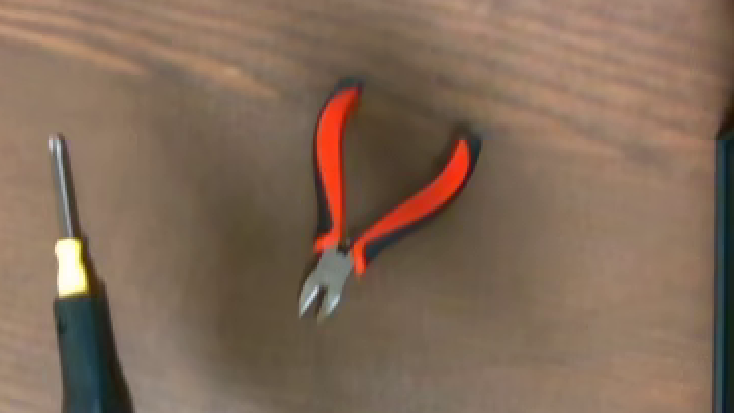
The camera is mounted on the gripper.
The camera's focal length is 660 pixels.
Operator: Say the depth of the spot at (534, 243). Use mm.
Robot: The spot at (534, 243) sits about 296 mm away.
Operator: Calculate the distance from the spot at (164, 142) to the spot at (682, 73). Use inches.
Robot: Estimated: 9.7 in.
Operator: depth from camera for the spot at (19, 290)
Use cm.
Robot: Its depth is about 26.2 cm.
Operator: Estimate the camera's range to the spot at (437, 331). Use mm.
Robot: Approximately 278 mm.
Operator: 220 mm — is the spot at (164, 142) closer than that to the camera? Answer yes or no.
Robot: no
